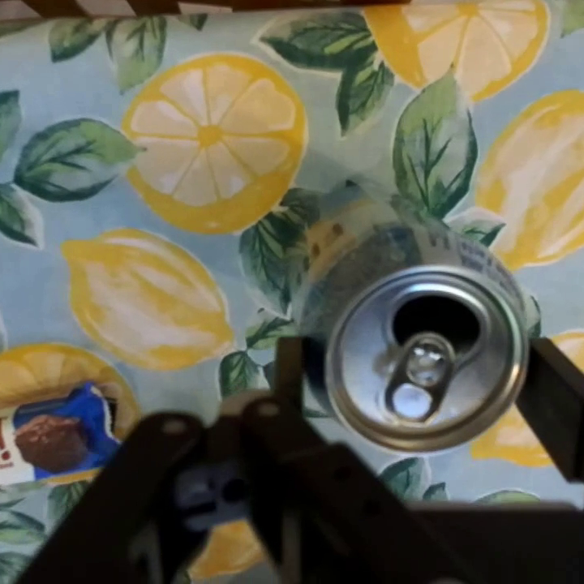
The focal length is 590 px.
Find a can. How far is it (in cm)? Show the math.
Location: (409, 294)
Edges: (345, 425), (455, 234)
Apparent span = √((455 - 345)² + (425 - 234)²) = 220 px
Physical span ≈ 5.8 cm
Depth = focal length · physical span / apparent span = 590 · 5.8 / 220 = 15.6 cm
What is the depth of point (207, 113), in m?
0.251
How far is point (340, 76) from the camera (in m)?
0.248
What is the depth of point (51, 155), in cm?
25.5
